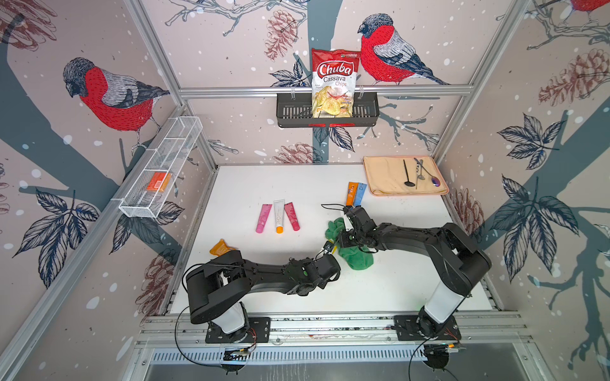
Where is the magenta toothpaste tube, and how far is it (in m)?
(266, 208), 1.055 m
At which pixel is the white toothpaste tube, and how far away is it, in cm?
(279, 204), 105.7 cm
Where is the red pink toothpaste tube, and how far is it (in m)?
(289, 207), 1.051 m
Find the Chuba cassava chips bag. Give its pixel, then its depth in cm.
(334, 72), 86.2 cm
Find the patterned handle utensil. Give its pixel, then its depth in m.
(418, 163), 1.229 m
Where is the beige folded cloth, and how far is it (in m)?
(386, 175), 1.183 m
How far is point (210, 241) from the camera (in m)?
0.952
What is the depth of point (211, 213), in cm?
105.9
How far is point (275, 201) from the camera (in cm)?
107.6
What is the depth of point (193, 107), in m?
1.017
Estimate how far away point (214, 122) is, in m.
1.091
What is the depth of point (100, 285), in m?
0.618
